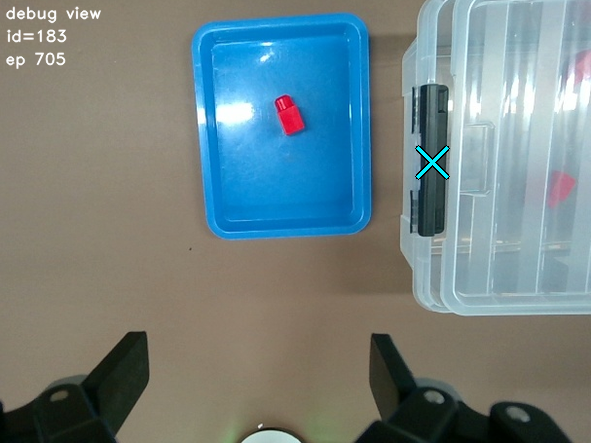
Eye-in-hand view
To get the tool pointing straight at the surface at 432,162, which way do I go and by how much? Move 0.186 metres right and 0.098 metres up.
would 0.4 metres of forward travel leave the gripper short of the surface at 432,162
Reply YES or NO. NO
